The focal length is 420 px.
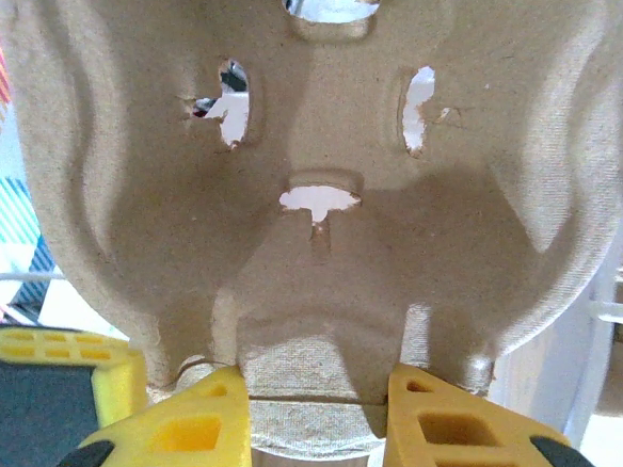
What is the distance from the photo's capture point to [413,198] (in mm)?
105

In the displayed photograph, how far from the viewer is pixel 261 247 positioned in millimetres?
98

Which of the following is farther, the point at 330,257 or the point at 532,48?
the point at 330,257

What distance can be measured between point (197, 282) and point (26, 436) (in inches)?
3.55

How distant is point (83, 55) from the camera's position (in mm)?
70

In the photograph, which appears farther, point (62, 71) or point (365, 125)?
point (365, 125)

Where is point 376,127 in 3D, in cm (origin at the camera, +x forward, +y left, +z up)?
(10.6, -1.6, 2.7)

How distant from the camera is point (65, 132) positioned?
7.2 cm

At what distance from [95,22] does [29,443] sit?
126mm

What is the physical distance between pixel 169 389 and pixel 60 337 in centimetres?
9.9

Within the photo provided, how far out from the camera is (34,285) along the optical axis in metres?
0.582

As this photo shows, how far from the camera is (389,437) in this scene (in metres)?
0.068

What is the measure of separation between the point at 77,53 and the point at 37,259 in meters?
0.620

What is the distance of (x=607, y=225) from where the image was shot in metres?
0.073

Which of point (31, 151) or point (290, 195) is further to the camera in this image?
point (290, 195)

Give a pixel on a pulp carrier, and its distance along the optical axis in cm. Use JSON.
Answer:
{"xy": [316, 140], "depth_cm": 11.0}

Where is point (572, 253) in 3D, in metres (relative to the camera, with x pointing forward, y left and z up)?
(0.076, -0.047, -0.004)

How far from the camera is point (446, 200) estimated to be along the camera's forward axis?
0.099m
